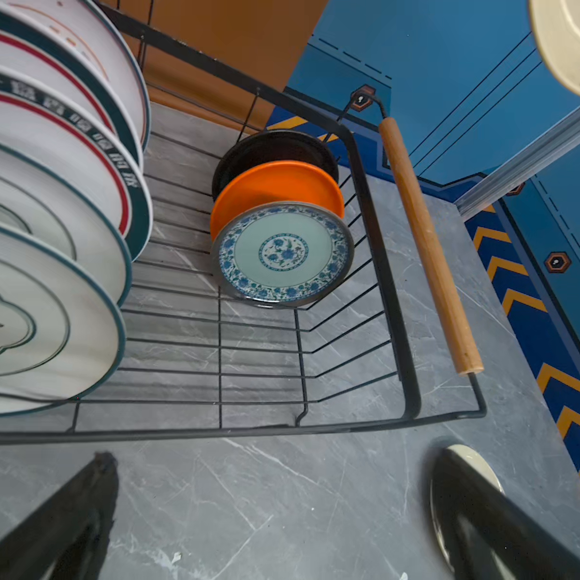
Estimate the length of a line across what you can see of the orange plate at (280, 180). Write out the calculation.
Physical span ≈ 12.8 cm
Edges: (213, 205), (337, 184)
Span in the image = √((337 - 213)² + (205 - 184)²) = 126 px
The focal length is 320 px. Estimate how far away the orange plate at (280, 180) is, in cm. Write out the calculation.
Distance = focal length · physical span / span in the image = 320 · 12.8 / 126 = 32.5 cm
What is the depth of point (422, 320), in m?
0.552
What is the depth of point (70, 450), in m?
0.261
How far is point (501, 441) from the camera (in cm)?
51.7
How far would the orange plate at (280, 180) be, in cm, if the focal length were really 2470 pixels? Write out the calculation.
Distance = focal length · physical span / span in the image = 2470 · 12.8 / 126 = 250.9 cm
